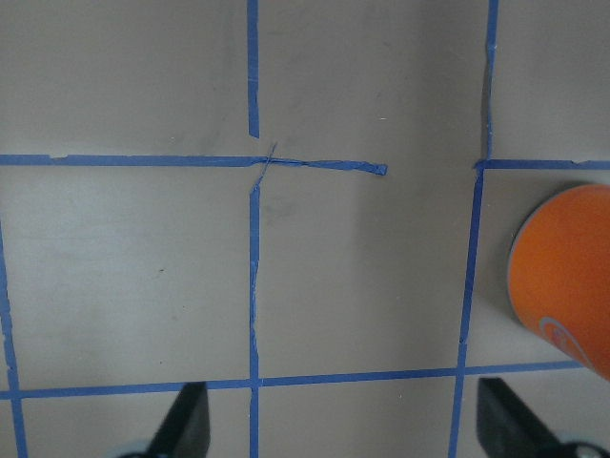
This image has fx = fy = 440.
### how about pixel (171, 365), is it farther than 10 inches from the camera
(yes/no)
yes

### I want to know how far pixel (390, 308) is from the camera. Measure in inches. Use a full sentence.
The photo places pixel (390, 308) at a depth of 19.2 inches.

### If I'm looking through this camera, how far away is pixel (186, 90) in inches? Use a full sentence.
From the viewpoint of this photo, pixel (186, 90) is 16.3 inches away.

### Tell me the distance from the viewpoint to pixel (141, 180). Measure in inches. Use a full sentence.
The camera's distance to pixel (141, 180) comes out to 16.8 inches.

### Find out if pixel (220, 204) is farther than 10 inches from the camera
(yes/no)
yes

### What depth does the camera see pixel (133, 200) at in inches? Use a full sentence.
The depth of pixel (133, 200) is 16.9 inches.

